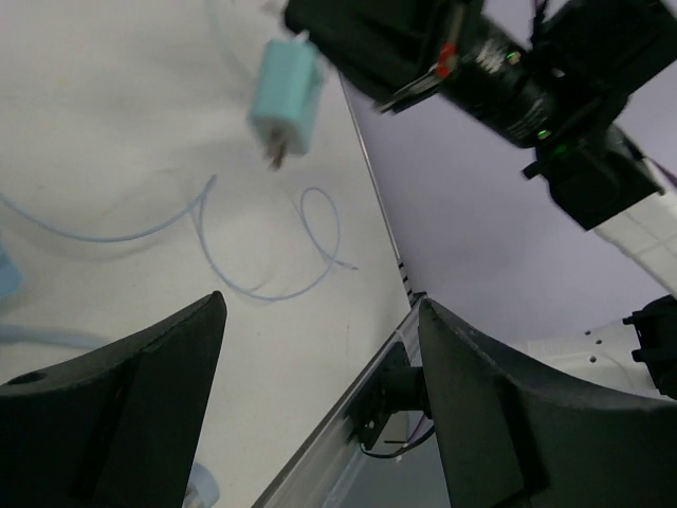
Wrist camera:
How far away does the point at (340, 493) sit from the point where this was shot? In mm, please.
499 millimetres.
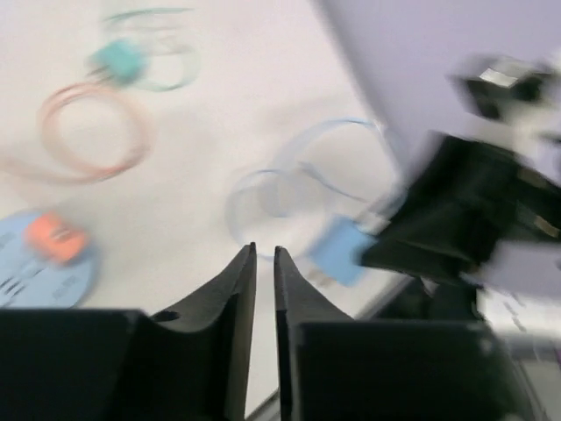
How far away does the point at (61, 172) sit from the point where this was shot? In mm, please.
372 millimetres.
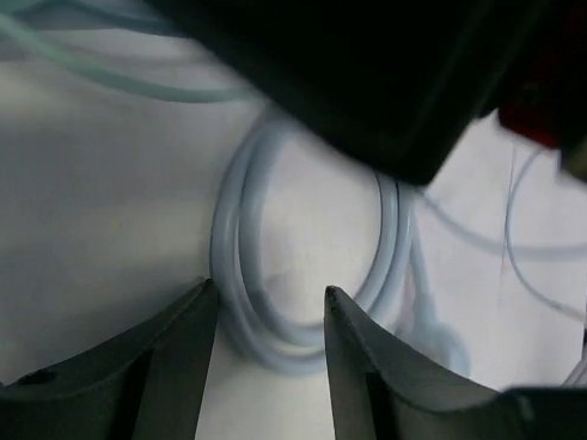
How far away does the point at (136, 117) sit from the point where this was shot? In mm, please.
128 millimetres.
